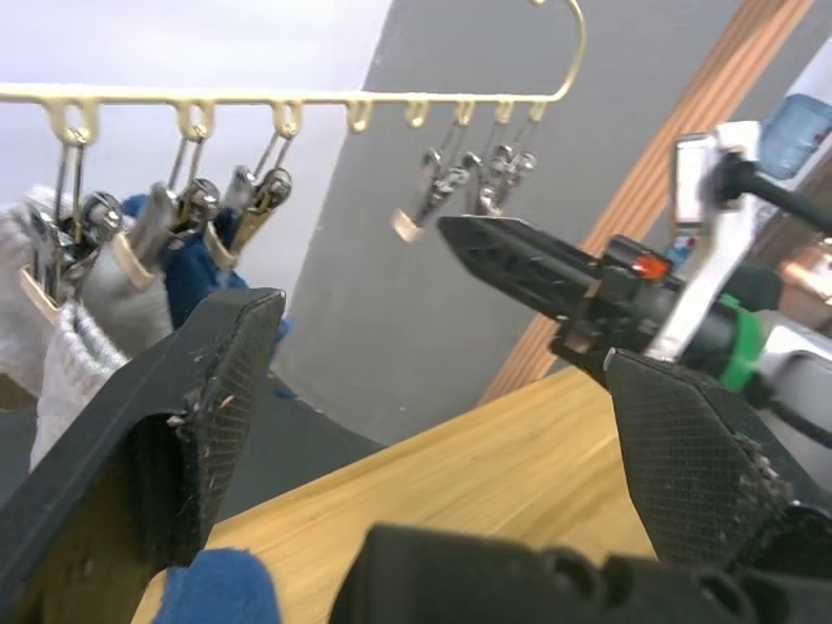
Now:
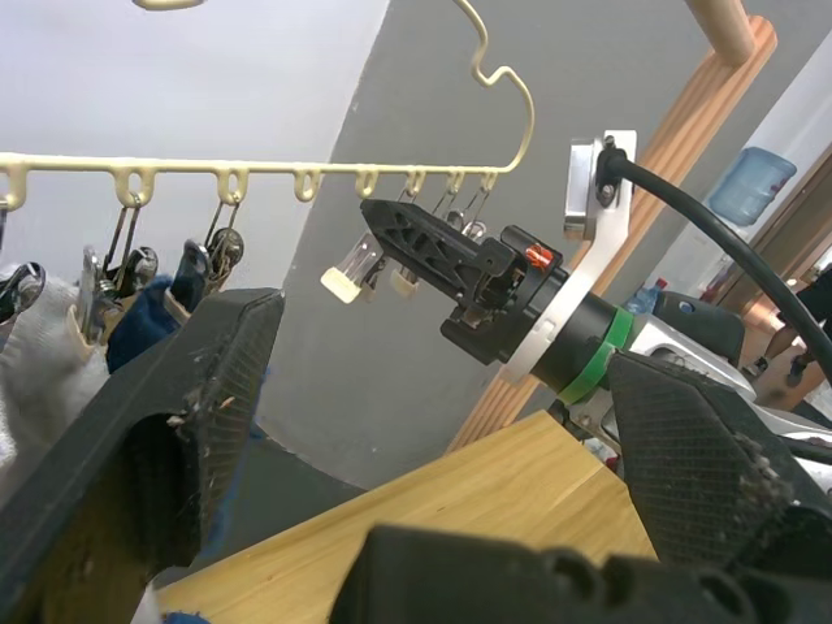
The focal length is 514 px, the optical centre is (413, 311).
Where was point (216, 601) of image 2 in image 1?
[263, 538]
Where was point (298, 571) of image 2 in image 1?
[339, 513]
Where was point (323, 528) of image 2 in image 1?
[361, 474]
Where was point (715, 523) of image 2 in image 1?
on the gripper
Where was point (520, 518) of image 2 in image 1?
[555, 467]
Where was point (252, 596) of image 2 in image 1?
[297, 535]
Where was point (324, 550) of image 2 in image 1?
[363, 494]
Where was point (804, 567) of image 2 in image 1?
on the gripper
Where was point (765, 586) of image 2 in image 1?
on the gripper
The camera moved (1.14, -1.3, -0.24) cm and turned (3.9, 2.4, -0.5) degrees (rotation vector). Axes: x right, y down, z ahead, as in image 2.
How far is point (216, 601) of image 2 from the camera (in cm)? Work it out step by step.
Match in image 1: (263, 538)
Lens distortion: small
Corrected for the turn = (263, 538) rotated by (-3.9, -2.4, 0.5) degrees = (232, 583)
Disparity in y = 583 − 601 = -18 px
Pixels from centre = 583 − 311 = 272 px
Depth = (focal length × move down − pixels from centre × move ahead) ÷ disparity = (514 × (-1.3) − 272 × (-0.24)) ÷ (-18) = (-668.2 − (-65.28)) ÷ (-18) = -602.92 ÷ (-18) = 33.5 cm
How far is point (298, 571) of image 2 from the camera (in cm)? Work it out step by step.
Match in image 1: (339, 513)
Lens distortion: small
Corrected for the turn = (339, 513) rotated by (-3.9, -2.4, 0.5) degrees = (312, 555)
Disparity in y = 555 − 571 = -16 px
Pixels from centre = 555 − 311 = 244 px
Depth = (focal length × move down − pixels from centre × move ahead) ÷ disparity = (514 × (-1.3) − 244 × (-0.24)) ÷ (-16) = (-668.2 − (-58.56)) ÷ (-16) = -609.64 ÷ (-16) = 38.1 cm
